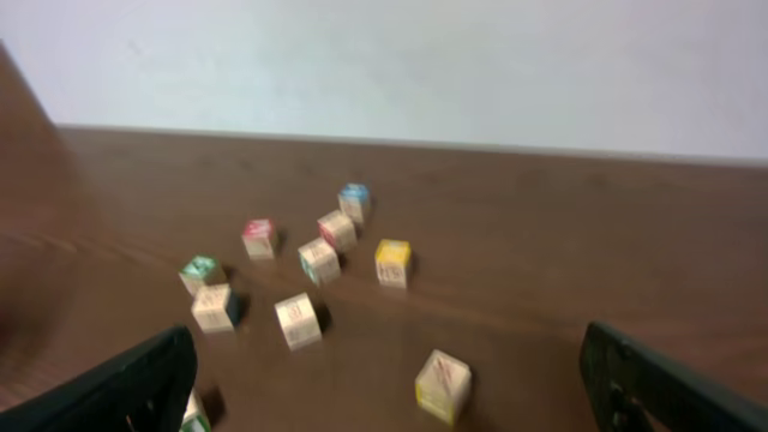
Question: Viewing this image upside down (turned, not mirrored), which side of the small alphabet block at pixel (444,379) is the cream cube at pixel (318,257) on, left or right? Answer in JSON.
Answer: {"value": "right"}

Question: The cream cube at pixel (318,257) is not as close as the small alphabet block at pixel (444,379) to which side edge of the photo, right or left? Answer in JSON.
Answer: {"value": "right"}

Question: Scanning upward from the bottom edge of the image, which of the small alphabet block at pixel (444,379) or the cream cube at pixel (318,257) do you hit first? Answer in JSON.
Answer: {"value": "the small alphabet block"}

